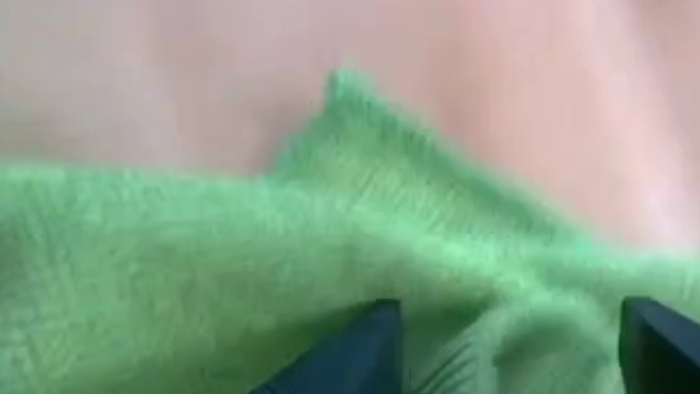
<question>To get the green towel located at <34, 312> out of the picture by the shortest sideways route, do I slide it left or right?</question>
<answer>left</answer>
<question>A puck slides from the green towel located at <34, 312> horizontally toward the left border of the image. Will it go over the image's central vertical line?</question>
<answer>no</answer>
